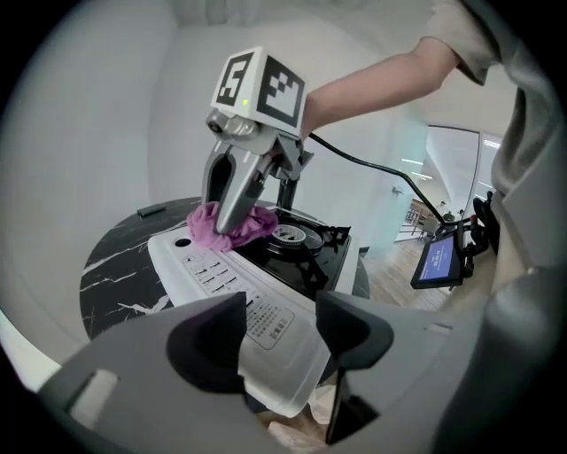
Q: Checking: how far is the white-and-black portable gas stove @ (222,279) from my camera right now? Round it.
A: Close to 12 cm.
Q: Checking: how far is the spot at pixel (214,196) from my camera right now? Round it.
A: Close to 17 cm.
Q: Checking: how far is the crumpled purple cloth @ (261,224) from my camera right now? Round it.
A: Close to 20 cm.
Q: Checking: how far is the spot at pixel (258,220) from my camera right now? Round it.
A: Close to 19 cm.
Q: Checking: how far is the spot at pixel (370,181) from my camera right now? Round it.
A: Close to 136 cm.
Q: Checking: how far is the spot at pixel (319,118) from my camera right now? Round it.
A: Close to 15 cm.
